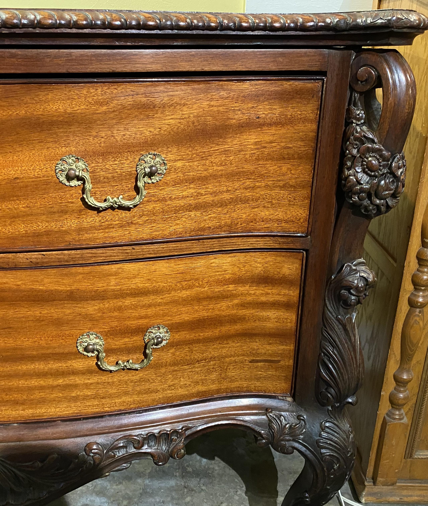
Report the depth value at the surface at [234, 57].
[1] 23 cm
[2] 44 cm
[3] 12 cm
[4] 86 cm
4
From the camera, how far is the floral carving at [370, 166]?
[1] 89 cm
[2] 144 cm
1
Please tell me the depth of the carved scroll volute as seen from the camera.
[1] 154 cm
[2] 89 cm
[3] 268 cm
[4] 466 cm
2
How far from the camera would you say the dark wood trim at [323, 221] is?
[1] 95 cm
[2] 186 cm
1
Could you work out the distance between the carved scroll volute at [381, 138] and the dark wood trim at [323, 221]?
[1] 13 cm
[2] 6 cm
1
Is it more than 230 cm from the camera to the surface at [174, 256]?
[1] No
[2] Yes
1
